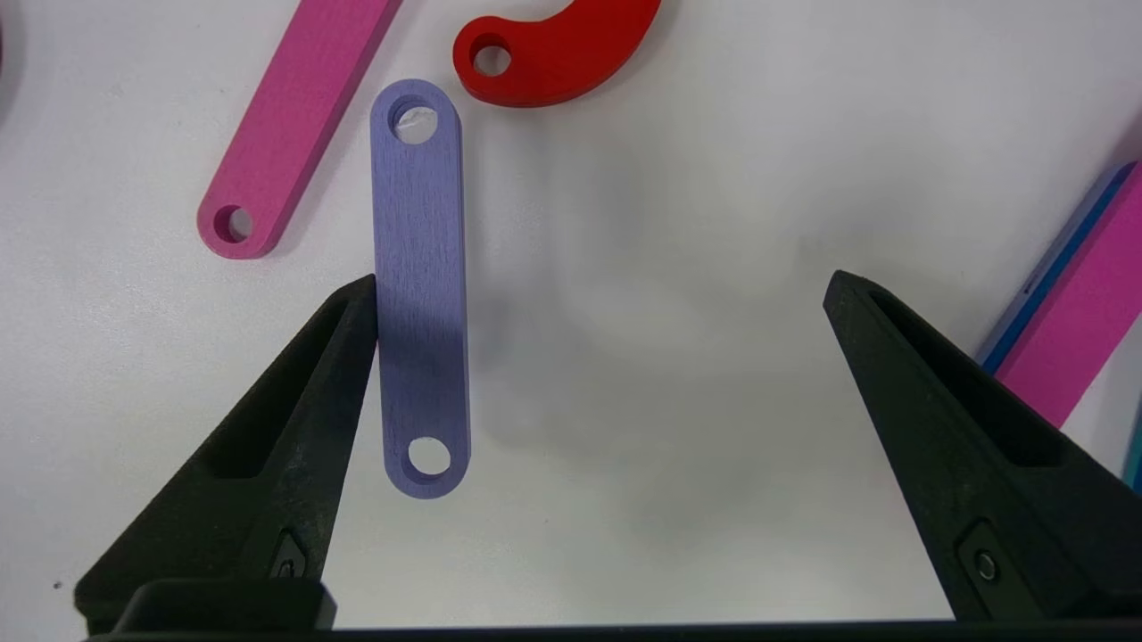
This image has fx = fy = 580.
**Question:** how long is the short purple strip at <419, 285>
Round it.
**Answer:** About 9 cm.

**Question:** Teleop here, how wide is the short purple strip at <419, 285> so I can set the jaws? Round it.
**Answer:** About 2 cm.

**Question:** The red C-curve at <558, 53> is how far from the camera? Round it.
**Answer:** About 14 cm.

